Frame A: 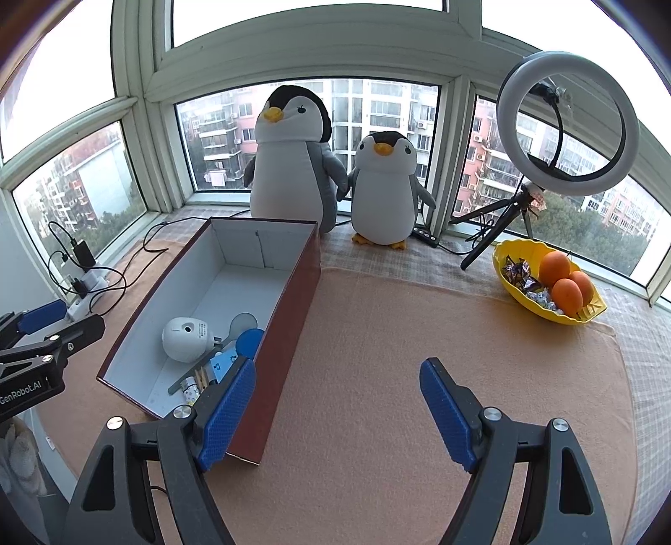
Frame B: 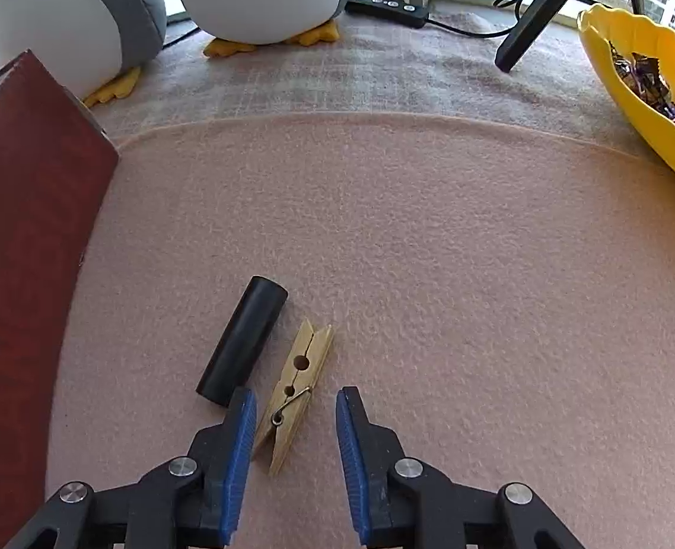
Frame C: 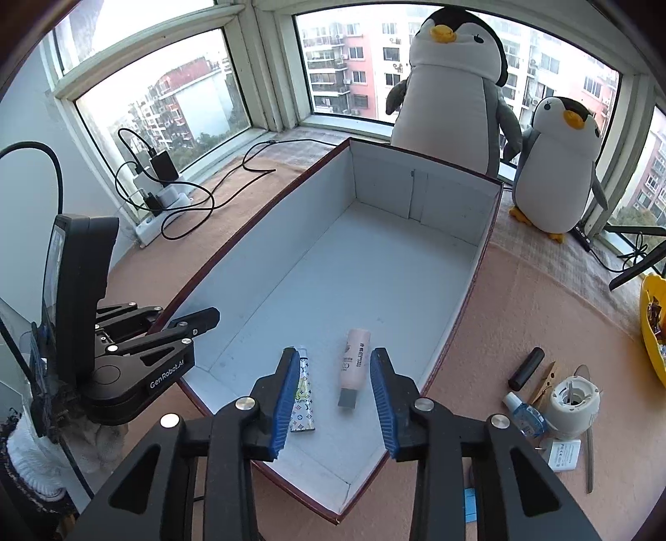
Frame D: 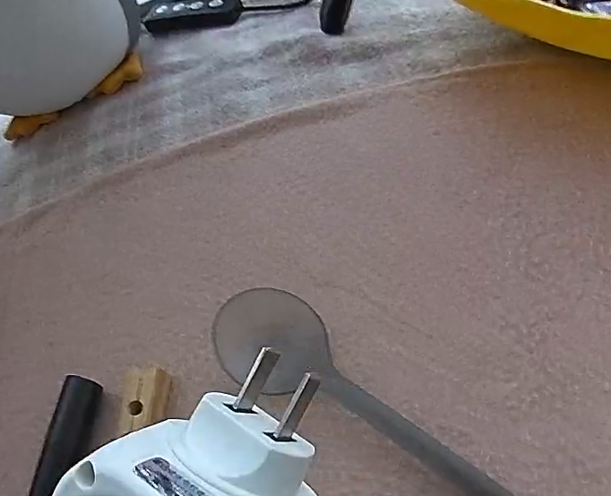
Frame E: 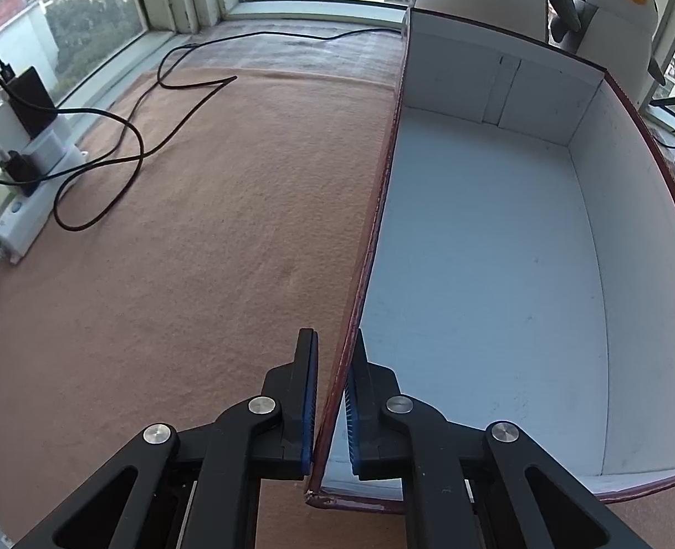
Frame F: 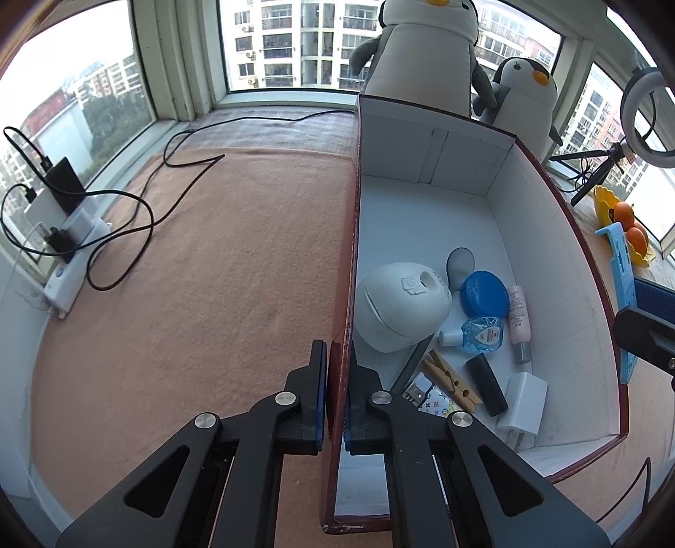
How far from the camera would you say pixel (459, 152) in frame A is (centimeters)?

38.8 cm

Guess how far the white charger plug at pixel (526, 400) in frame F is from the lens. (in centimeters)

14.2 cm

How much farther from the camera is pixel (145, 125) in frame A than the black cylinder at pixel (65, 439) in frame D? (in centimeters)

24.6 cm

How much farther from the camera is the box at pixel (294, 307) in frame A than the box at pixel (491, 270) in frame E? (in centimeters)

9.6 cm

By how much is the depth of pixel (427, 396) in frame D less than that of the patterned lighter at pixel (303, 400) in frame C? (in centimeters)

4.1 cm

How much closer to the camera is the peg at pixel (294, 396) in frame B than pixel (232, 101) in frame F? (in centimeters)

27.8 cm

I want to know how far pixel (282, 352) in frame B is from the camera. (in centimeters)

14.3 cm

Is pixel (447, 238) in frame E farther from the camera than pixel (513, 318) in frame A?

nope

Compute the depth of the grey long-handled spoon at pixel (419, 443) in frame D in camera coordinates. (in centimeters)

16.0 cm

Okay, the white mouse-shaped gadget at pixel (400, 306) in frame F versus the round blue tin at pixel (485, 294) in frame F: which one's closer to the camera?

the white mouse-shaped gadget

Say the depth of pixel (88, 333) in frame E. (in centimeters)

19.0 cm

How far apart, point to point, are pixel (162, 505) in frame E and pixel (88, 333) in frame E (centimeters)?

19.4 cm

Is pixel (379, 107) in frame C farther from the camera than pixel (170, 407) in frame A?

yep

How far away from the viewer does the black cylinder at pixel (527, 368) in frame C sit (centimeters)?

19.1 cm

